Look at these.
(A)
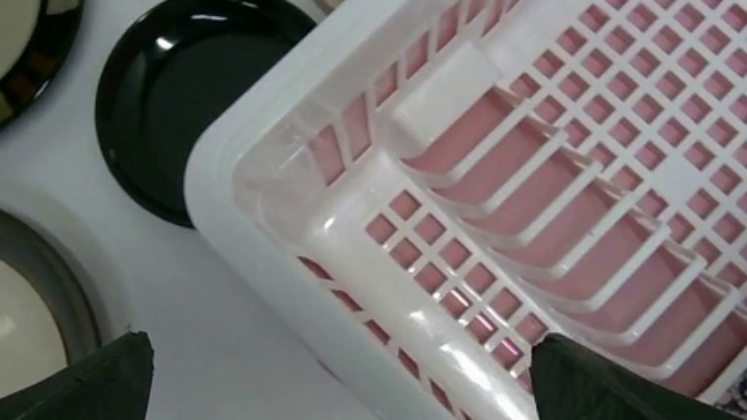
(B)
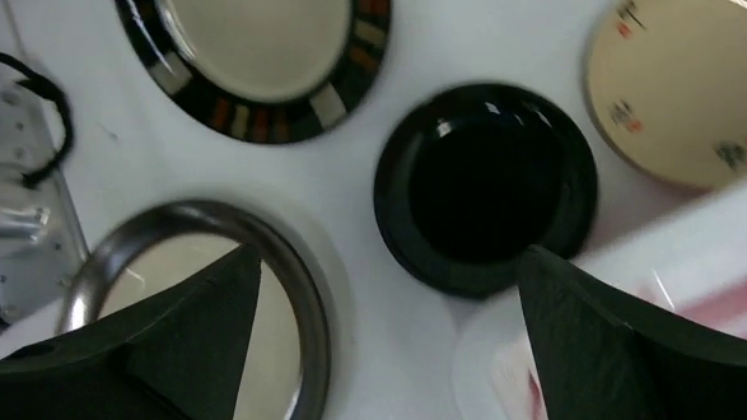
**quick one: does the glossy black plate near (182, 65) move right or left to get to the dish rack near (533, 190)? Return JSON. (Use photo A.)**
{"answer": "right"}

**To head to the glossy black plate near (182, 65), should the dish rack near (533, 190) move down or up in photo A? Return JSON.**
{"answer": "up"}

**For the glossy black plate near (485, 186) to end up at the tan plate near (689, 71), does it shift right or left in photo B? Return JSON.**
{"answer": "right"}

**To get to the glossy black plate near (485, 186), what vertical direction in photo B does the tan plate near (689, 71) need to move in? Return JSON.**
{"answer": "down"}

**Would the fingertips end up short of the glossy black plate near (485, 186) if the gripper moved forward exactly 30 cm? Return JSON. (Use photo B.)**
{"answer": false}

